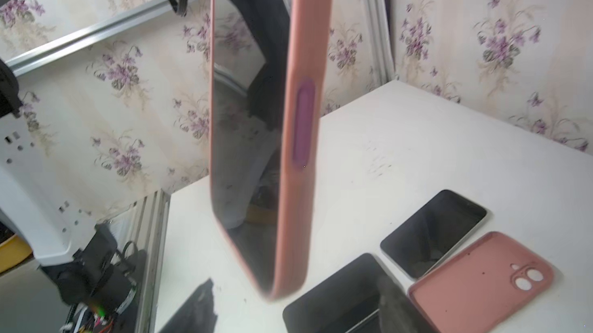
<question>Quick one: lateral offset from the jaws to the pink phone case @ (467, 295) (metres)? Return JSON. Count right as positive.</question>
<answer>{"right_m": 0.205}</answer>
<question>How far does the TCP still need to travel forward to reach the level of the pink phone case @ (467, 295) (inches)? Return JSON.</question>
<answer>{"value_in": 5.9}</answer>
